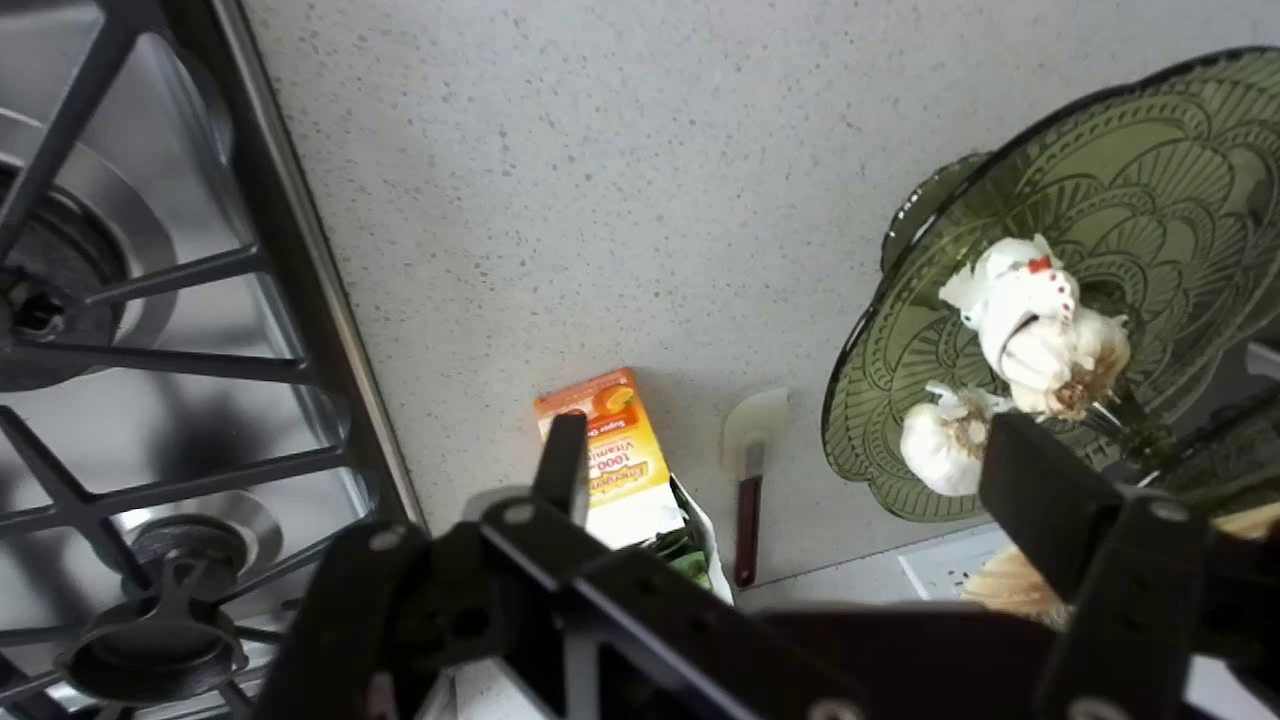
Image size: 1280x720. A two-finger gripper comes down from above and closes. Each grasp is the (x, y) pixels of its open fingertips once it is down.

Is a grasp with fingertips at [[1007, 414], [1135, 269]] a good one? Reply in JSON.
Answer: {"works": true}

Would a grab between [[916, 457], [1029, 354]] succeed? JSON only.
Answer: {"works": false, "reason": "finger_hits_object"}

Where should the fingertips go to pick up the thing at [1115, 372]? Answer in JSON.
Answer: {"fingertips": [[981, 364], [1118, 296]]}

